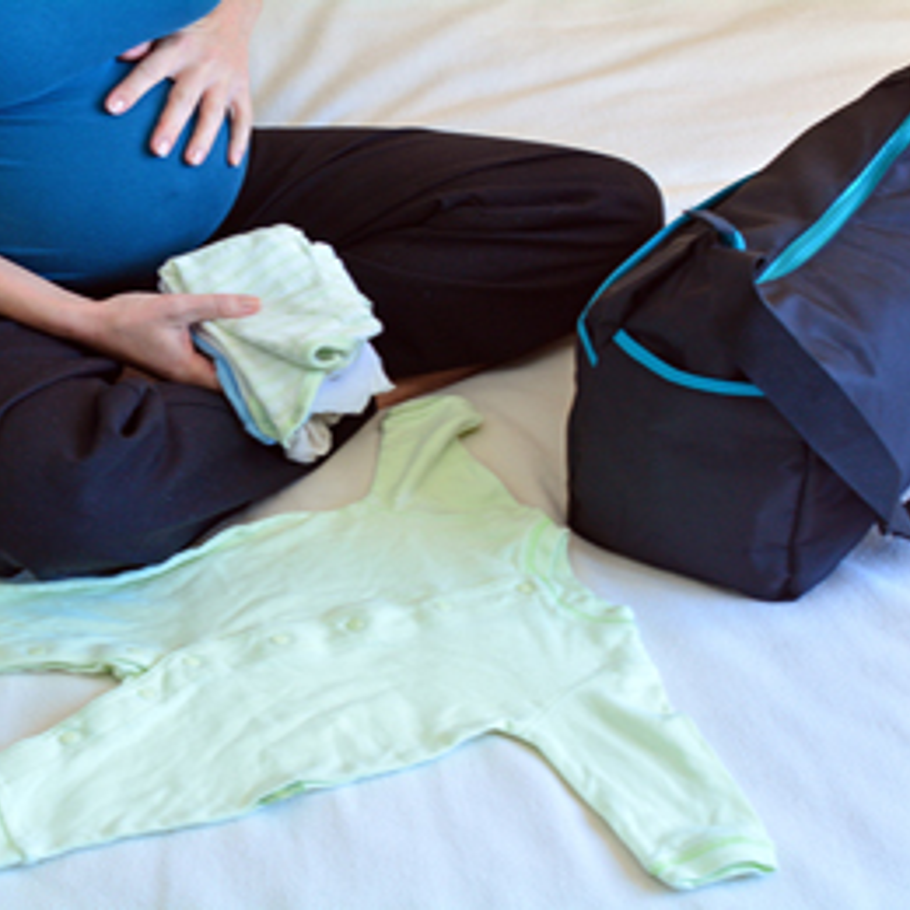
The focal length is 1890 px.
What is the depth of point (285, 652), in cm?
115.7
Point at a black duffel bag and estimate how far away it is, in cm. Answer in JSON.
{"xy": [820, 344], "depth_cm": 111.1}
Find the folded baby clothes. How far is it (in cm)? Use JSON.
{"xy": [285, 334], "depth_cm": 125.1}
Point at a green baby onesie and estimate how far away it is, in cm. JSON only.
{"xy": [334, 670], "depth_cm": 114.6}
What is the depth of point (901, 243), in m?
1.188
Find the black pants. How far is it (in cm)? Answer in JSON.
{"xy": [180, 446], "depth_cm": 123.5}
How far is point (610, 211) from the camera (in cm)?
139.3
